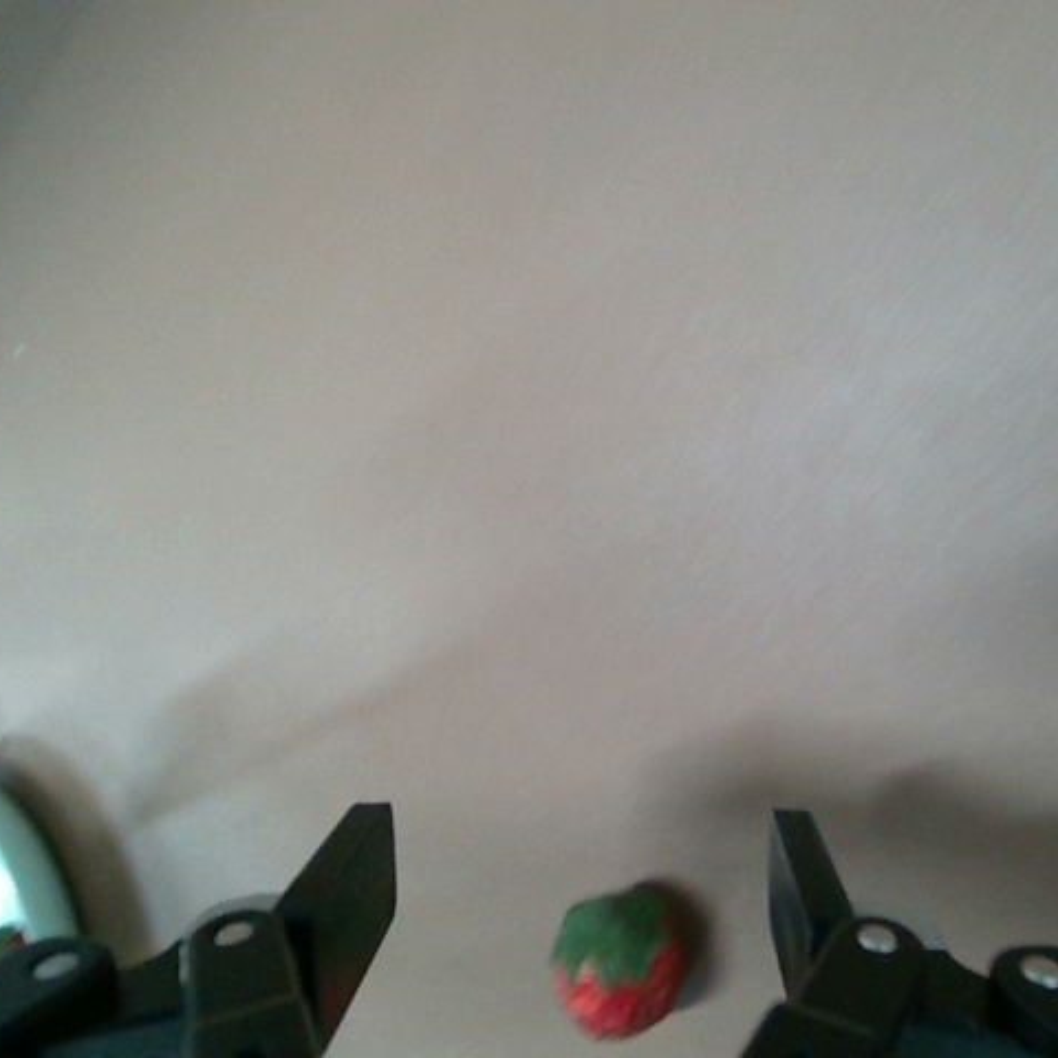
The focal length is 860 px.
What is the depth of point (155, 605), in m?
0.341
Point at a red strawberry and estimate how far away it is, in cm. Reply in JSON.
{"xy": [620, 959], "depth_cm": 20.9}
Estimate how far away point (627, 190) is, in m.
0.214
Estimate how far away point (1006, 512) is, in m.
0.172
